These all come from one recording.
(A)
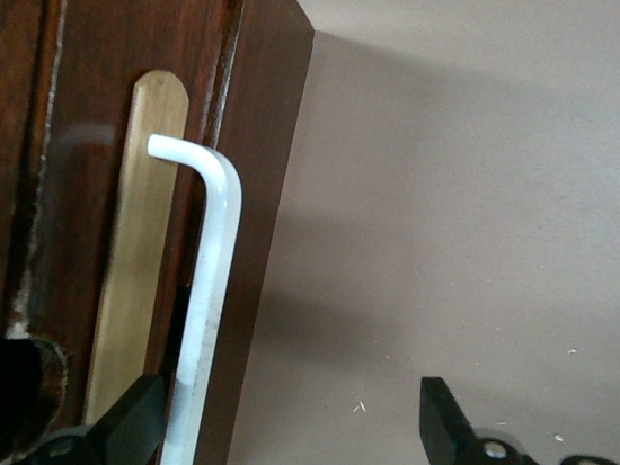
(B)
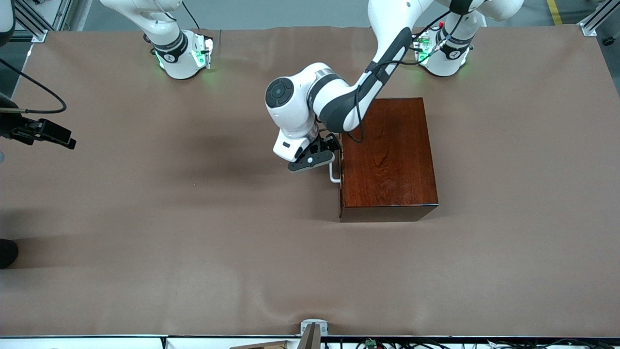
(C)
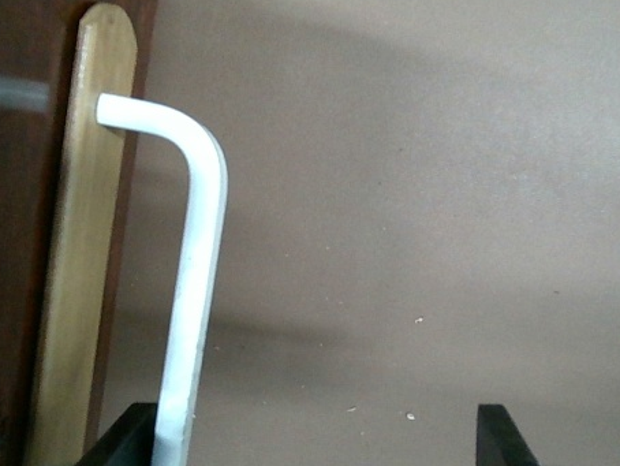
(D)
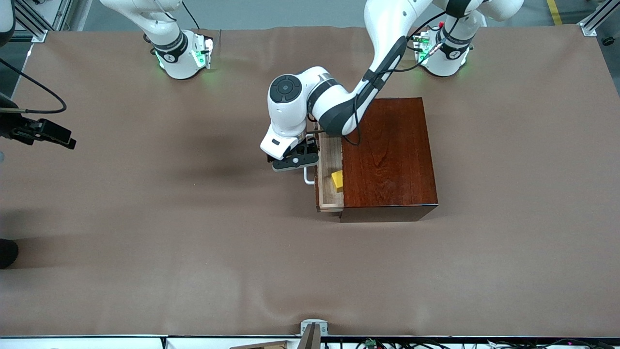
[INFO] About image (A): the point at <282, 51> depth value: 9.1 inches.
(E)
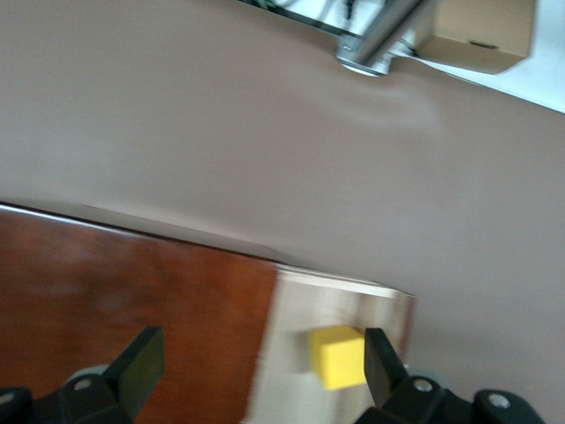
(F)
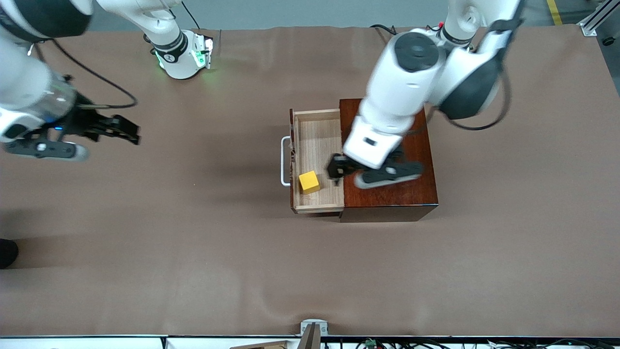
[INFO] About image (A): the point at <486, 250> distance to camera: 10.4 inches.
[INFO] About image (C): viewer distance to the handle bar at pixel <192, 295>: 5.0 inches.
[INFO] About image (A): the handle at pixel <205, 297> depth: 5.5 inches.
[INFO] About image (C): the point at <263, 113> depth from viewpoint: 10.9 inches.
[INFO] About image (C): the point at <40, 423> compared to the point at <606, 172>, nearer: The point at <40, 423>.
